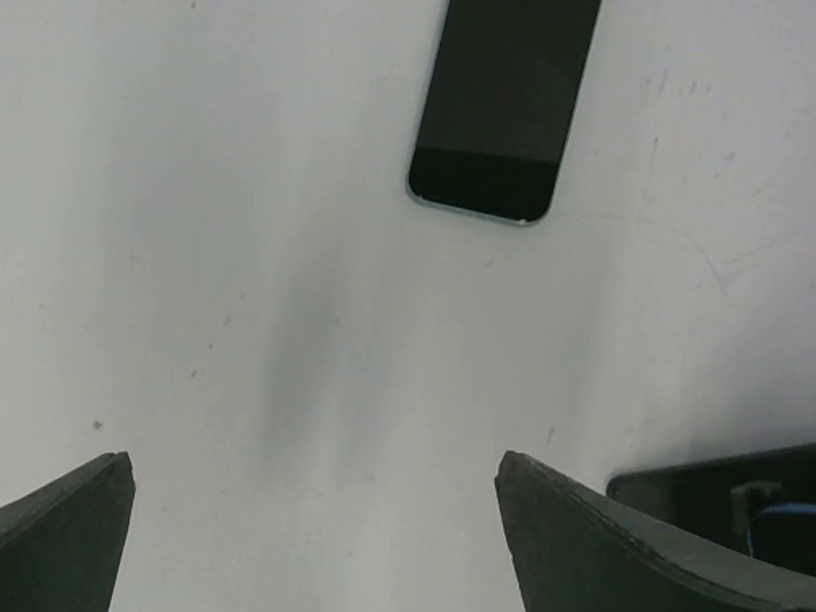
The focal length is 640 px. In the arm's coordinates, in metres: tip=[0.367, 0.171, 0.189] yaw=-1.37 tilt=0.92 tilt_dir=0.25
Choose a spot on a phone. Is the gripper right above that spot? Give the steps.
Phone: at (511, 56)
Going straight down, the gripper lands at: (342, 438)
Error right in the image ≈ 0.083 m
Error up in the image ≈ 0.181 m
Image right, in the arm's axes = (cos(yaw), sin(yaw)) = (cos(-1.37), sin(-1.37)) = (0.199, -0.980)
Image up, in the arm's axes = (-sin(yaw), cos(yaw)) = (0.980, 0.199)
Move = error right × image right + error up × image up = 0.083 × (0.199, -0.980) + 0.181 × (0.980, 0.199) = (0.194, -0.045) m
Target = tip + move = (0.367, 0.171) + (0.194, -0.045) = (0.561, 0.126) m
Length of the move = √(0.194² + (-0.045)²) = 0.199 m
Lined up (within 0.02 m)? 0.199 ≥ 0.02, so no
